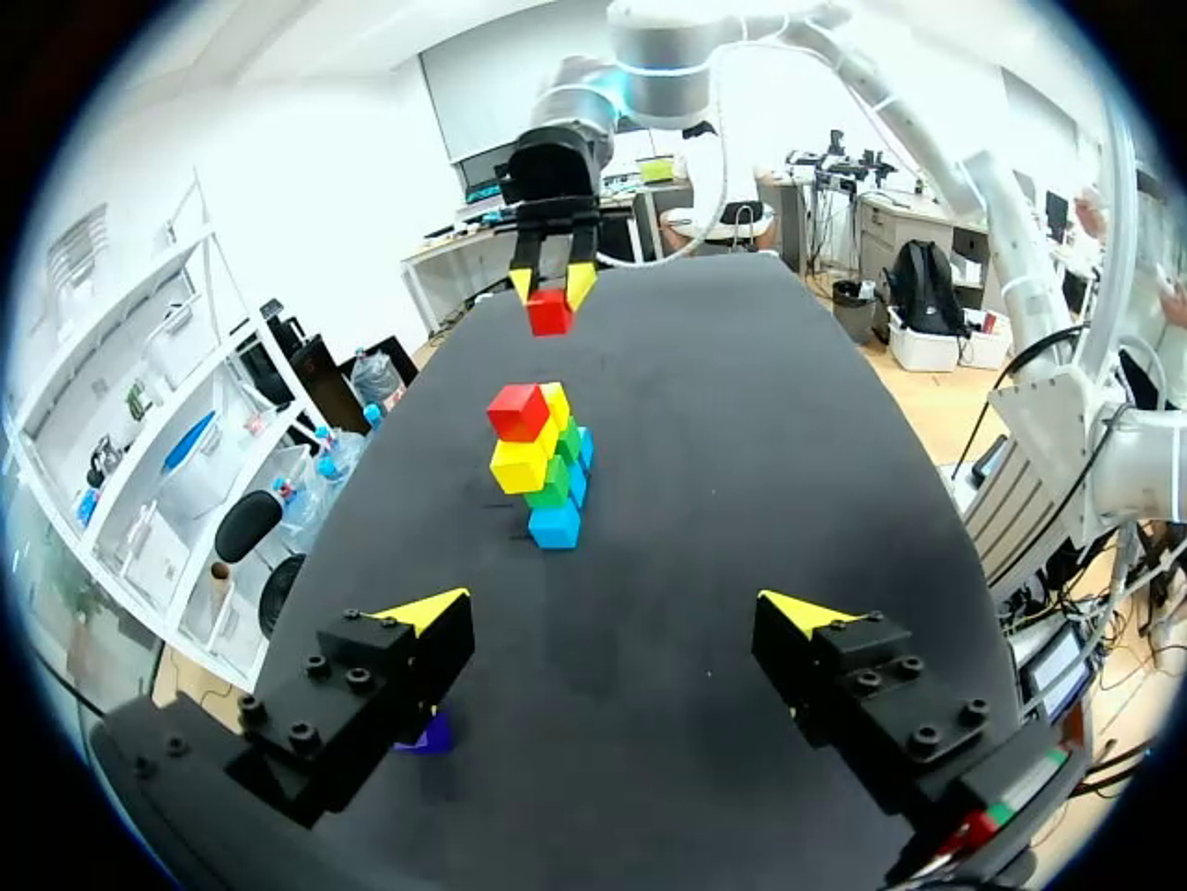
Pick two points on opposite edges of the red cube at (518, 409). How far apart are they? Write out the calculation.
True span ≈ 3.9 cm
Edges: (518, 385), (518, 440)
Apparent span = 440 − 385 = 55 px
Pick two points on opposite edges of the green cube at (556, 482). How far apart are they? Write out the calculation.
True span ≈ 3.6 cm
Edges: (540, 507), (566, 469)
Apparent span = √((566 − 540)² + (507 − 469)²) = 46 px
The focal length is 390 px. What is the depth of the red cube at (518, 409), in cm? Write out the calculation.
Depth = focal length × true span ÷ apparent span = 390 × 3.9 ÷ 55 = 27.7 cm
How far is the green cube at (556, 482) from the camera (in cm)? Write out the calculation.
Depth = focal length × true span ÷ apparent span = 390 × 3.6 ÷ 46 = 30.5 cm
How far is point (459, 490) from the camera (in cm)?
38.7
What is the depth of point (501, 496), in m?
0.37
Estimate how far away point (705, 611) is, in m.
0.25
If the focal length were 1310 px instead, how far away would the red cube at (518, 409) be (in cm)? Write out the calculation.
Depth = focal length × true span ÷ apparent span = 1310 × 3.9 ÷ 55 = 92.9 cm
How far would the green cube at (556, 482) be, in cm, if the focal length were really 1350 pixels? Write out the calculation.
Depth = focal length × true span ÷ apparent span = 1350 × 3.6 ÷ 46 = 105.7 cm
